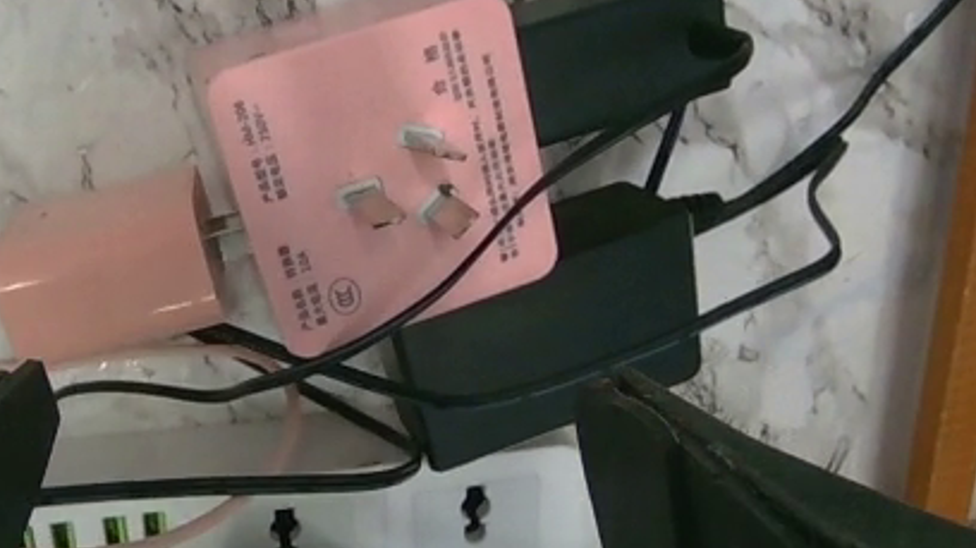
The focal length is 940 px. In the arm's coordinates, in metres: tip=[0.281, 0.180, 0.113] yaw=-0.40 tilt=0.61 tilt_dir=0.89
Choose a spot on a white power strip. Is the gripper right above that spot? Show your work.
White power strip: pixel (532, 546)
Where the gripper would land: (286, 313)
Error right in the picture ≈ 0.066 m
Error up in the picture ≈ -0.083 m
Picture right, in the arm's axes = (cos(yaw), sin(yaw)) = (cos(-0.40), sin(-0.40)) = (0.921, -0.389)
Picture up, in the arm's axes = (-sin(yaw), cos(yaw)) = (0.389, 0.921)
Move = error right * picture right + error up * picture up = 0.066 * (0.921, -0.389) + (-0.083) * (0.389, 0.921) = (0.028, -0.102) m
Goal = tip + move = (0.281, 0.180) + (0.028, -0.102) = (0.309, 0.078) m
Distance to move = sqrt(0.028^2 + (-0.102)^2) = 0.106 m
Lined up (within 0.02 m)? 0.106 >= 0.02, so no
